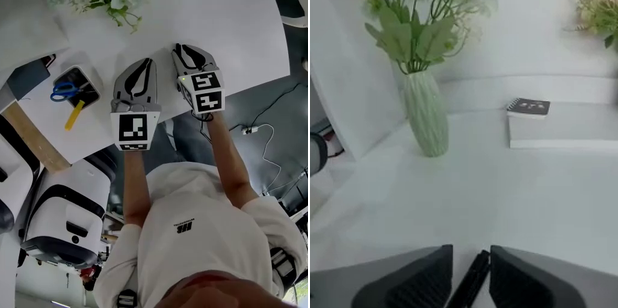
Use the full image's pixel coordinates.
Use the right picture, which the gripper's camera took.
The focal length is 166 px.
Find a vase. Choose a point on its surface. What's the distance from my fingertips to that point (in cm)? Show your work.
Where the fingertips would meet: pixel (462, 243), depth ≈ 10.7 cm
Vase: pixel (427, 114), depth ≈ 21.2 cm
Ahead = object depth − fingertip depth = 21.2 − 10.7 = 10.5 cm
Right of the fingertips ≈ -5.3 cm
Down from the fingertips ≈ -12.1 cm
Straight-line distance = √(ahead² + right² + down²) = √(10.5² + (-5.3)² + (-12.1)²) = 16.9 cm
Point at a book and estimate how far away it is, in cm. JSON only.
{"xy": [530, 106], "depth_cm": 33.7}
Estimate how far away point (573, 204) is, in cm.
15.5
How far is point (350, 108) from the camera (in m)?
0.268
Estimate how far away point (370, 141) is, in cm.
32.5
